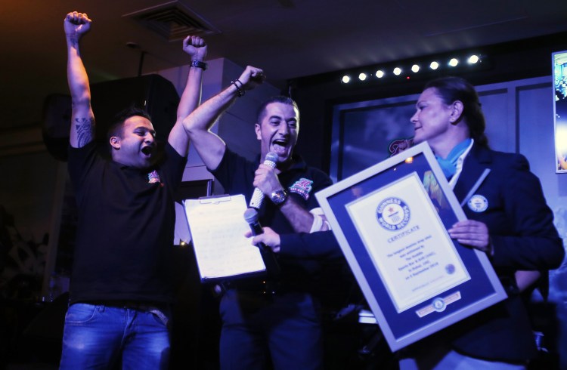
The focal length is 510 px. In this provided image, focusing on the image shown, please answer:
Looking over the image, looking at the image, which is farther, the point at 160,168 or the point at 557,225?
the point at 557,225

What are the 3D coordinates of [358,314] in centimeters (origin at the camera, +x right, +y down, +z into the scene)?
(48, 83, 330)

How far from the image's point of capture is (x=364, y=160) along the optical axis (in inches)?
198

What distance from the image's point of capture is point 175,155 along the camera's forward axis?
2.52 meters

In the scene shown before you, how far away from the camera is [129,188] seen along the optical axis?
7.50 feet

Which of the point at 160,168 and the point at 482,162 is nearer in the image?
the point at 482,162

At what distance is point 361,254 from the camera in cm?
138

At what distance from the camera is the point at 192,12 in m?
4.04

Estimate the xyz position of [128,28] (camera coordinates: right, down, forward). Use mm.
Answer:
(-1314, -1333, 4367)

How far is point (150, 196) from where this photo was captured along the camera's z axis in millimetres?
2316

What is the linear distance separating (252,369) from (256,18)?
297cm

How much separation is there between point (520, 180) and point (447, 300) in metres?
0.40

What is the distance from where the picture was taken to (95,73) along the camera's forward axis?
17.8 ft

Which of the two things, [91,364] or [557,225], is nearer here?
[91,364]

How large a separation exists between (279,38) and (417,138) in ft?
9.68

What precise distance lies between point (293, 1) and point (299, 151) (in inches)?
67.2

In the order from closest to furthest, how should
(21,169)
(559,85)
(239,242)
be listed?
1. (239,242)
2. (559,85)
3. (21,169)

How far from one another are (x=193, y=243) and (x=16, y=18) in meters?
3.40

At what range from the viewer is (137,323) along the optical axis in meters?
2.15

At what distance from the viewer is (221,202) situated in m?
1.92

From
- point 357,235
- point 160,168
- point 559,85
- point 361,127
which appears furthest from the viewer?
point 361,127

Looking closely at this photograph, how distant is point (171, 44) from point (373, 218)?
373cm

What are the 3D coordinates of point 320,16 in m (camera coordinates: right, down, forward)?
(0.29, -1.32, 4.02)
